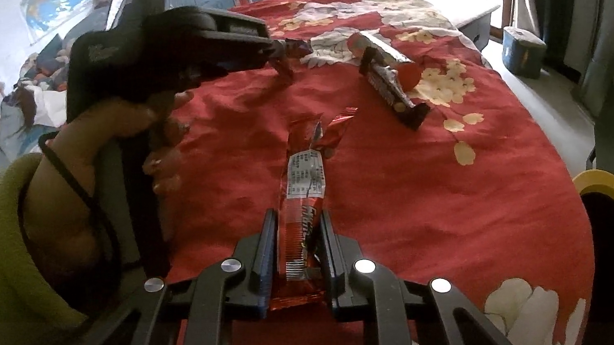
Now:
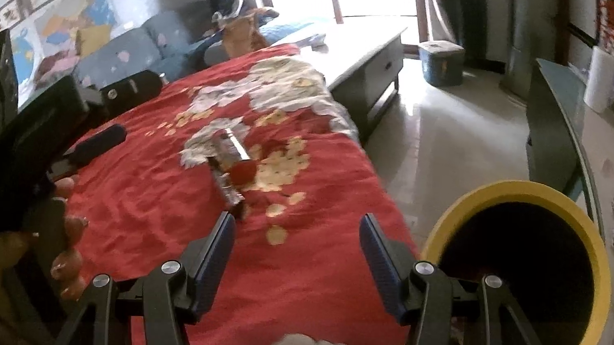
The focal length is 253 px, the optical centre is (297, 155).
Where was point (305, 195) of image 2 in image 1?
[483, 117]
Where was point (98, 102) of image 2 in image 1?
moved
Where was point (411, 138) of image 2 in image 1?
hidden
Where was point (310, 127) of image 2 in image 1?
[464, 54]
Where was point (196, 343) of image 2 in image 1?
hidden
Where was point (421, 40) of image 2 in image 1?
[505, 24]
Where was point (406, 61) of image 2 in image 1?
[489, 41]
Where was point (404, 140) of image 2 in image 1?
hidden
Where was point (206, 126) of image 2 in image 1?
[330, 31]
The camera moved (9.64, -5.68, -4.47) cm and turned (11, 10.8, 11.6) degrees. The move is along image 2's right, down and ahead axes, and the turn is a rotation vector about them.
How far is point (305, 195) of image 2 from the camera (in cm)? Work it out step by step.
Match in image 1: (483, 117)
Lens distortion: too large to triangulate
Estimated depth ≈ 22.3 cm
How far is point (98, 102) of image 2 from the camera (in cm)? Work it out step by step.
Match in image 1: it moved, so can't triangulate
Estimated depth ≈ 9.1 cm
